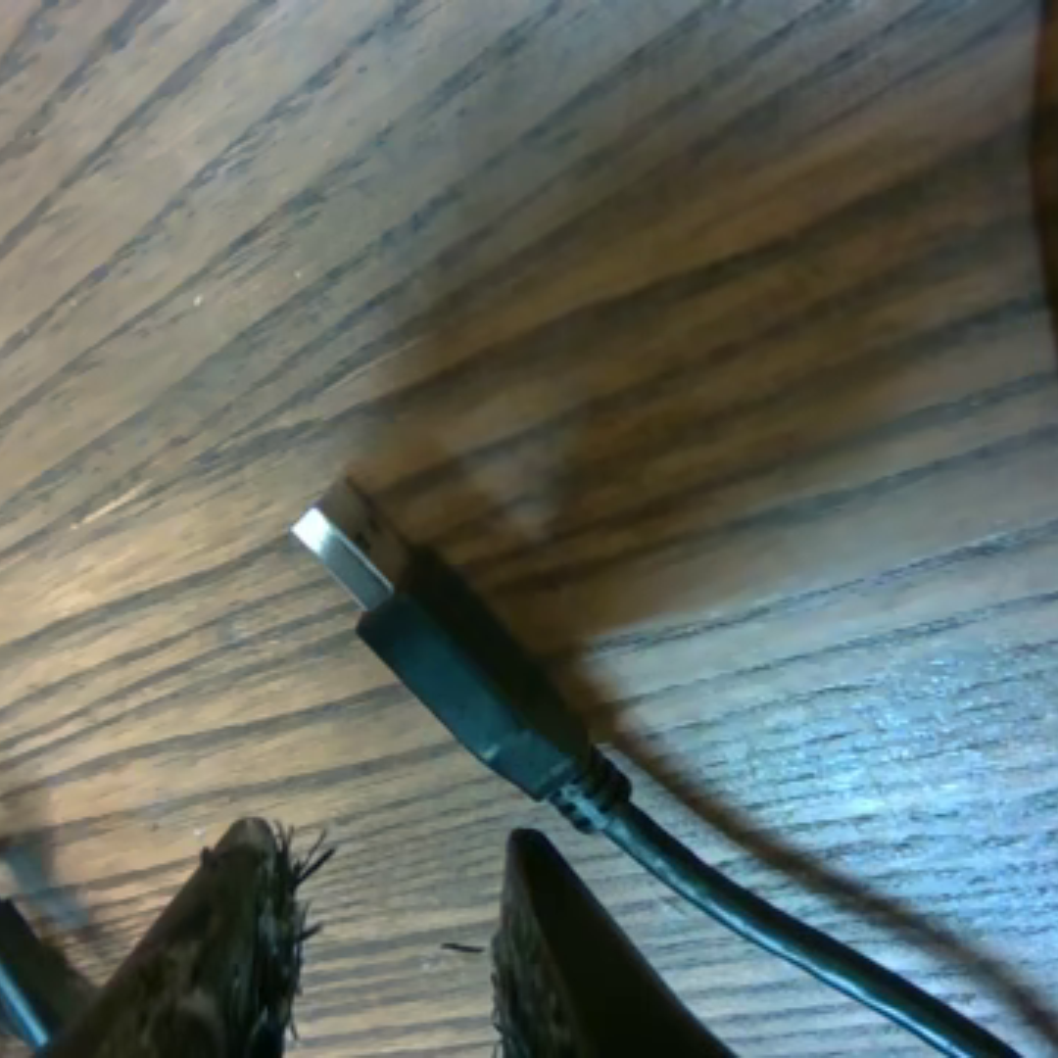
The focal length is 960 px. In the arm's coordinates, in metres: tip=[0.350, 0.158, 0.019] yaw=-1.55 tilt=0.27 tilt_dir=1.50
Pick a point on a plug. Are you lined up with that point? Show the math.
Plug: pixel (433, 636)
Where the gripper would land: (469, 719)
Offset right in the picture ~ -0.002 m
Offset up in the picture ~ 0.017 m
Picture right, in the arm's axes = (cos(yaw), sin(yaw)) = (cos(-1.55), sin(-1.55)) = (0.021, -1.000)
Picture up, in the arm's axes = (-sin(yaw), cos(yaw)) = (1.000, 0.021)
Move = offset right * picture right + offset up * picture up = -0.002 * (0.021, -1.000) + 0.017 * (1.000, 0.021) = (0.017, 0.002) m
Target = tip + move = (0.350, 0.158) + (0.017, 0.002) = (0.367, 0.160) m
Distance to move = sqrt(0.017**2 + 0.002**2) = 0.017 m
Lined up (within 0.02 m)? 0.017 < 0.02, so yes
